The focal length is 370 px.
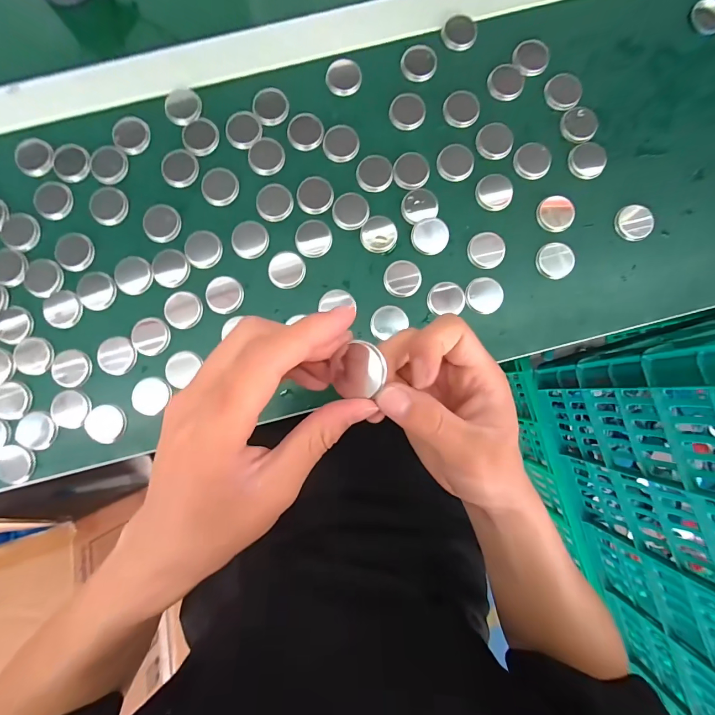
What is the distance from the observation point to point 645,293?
312 mm

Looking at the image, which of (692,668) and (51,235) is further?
(692,668)

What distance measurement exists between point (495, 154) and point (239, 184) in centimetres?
22.3

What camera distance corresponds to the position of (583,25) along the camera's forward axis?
328 millimetres

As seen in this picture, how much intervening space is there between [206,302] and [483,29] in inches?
13.47

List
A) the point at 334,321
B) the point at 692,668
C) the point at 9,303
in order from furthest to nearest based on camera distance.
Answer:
the point at 692,668 > the point at 9,303 > the point at 334,321

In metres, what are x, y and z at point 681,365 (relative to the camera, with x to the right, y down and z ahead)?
(0.320, 0.008, 0.363)

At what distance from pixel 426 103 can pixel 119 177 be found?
0.275 meters

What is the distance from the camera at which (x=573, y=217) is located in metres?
0.314

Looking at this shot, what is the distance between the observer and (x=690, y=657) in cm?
46.4

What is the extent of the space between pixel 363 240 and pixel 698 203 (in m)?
0.292

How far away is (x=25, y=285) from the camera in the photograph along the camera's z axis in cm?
30.6

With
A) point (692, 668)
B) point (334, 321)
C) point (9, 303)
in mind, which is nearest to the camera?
point (334, 321)

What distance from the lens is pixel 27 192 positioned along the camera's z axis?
31.4cm

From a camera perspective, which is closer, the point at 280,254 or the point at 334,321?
the point at 334,321

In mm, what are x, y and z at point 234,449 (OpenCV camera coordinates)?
(-50, 37, 148)

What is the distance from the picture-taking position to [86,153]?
1.037ft

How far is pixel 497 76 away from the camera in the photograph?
0.324m

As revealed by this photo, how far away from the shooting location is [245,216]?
0.313 m

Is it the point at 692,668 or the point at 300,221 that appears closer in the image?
the point at 300,221

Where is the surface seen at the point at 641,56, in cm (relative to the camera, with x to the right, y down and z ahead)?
(25.3, -26.8, 32.8)

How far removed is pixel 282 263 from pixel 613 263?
0.283m

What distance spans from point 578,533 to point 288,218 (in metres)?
0.658
